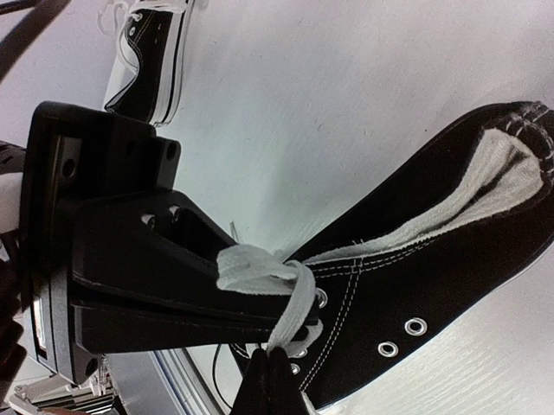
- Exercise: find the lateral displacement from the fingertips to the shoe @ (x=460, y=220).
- right 2.1 inches
